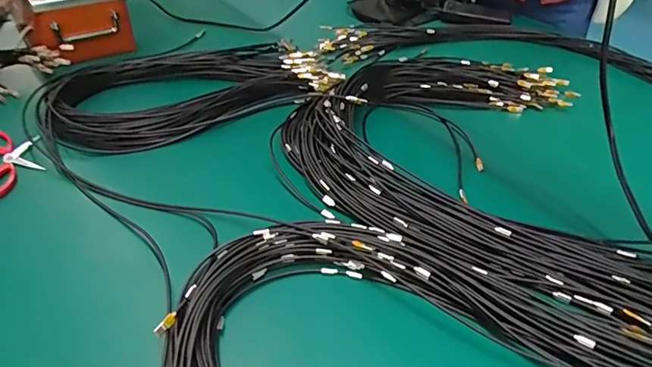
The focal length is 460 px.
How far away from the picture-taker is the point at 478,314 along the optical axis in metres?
0.453

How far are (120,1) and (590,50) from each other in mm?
993

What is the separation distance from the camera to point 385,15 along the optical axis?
1071 mm

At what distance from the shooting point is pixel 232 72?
2.726 feet

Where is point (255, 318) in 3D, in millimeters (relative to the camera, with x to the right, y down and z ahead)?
(-69, 133, 449)

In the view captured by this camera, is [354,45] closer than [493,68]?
No

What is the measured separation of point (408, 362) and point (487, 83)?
55.4 cm

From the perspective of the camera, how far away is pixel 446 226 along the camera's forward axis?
527mm

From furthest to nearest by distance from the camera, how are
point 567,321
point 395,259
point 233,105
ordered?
point 233,105 → point 395,259 → point 567,321

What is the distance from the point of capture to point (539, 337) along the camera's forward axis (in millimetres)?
424

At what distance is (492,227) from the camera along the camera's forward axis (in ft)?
1.700

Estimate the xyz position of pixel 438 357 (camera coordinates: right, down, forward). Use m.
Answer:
(0.106, 0.163, 0.430)

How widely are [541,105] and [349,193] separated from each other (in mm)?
440

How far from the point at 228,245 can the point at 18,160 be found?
36.2 centimetres

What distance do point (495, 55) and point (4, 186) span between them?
0.917m

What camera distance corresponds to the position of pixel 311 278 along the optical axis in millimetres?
482

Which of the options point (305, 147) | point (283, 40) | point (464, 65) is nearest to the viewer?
point (305, 147)

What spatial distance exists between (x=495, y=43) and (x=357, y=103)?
1.648 ft

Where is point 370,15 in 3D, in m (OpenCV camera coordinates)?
(0.104, -0.393, 1.073)

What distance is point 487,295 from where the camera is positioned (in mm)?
450

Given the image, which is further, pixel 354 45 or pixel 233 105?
pixel 354 45

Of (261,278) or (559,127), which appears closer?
(261,278)

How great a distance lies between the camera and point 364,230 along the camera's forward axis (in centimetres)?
51.1
